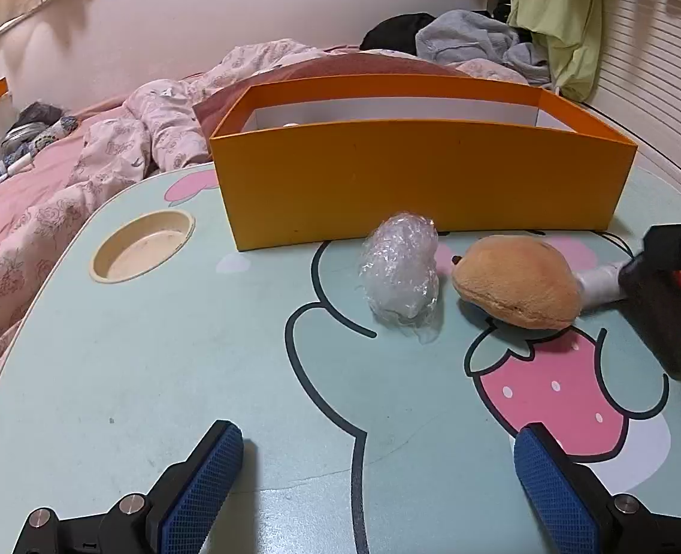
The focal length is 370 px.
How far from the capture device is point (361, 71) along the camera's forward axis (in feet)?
1.03

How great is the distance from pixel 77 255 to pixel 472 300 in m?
0.26

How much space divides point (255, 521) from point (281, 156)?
0.484 feet

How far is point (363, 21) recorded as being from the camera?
42.60 inches

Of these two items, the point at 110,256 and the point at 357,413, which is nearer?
the point at 357,413

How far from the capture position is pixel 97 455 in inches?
4.26

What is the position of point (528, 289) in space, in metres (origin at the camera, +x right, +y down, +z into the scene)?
(0.071, 0.003, 0.127)

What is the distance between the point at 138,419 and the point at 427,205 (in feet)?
0.55

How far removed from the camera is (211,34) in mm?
1018

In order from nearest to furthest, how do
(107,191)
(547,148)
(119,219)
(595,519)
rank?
1. (595,519)
2. (547,148)
3. (119,219)
4. (107,191)

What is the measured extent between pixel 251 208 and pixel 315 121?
0.12 metres

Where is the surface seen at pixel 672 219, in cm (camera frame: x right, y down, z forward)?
(29.5, -6.7, 23.0)

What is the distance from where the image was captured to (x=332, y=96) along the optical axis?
10.21 inches

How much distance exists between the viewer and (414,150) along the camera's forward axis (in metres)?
0.17

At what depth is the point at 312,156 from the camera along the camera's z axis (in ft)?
0.54

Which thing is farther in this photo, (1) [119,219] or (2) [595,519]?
(1) [119,219]

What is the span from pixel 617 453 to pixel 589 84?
998 millimetres

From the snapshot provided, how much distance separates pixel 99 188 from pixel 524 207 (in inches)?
19.18

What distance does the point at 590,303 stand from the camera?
0.461ft

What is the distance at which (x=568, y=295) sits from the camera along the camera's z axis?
12.4 cm

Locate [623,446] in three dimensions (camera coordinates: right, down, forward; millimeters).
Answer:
(105, 60, 97)

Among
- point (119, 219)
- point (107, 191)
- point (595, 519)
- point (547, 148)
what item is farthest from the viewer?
point (107, 191)

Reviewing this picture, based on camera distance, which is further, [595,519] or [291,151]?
[291,151]
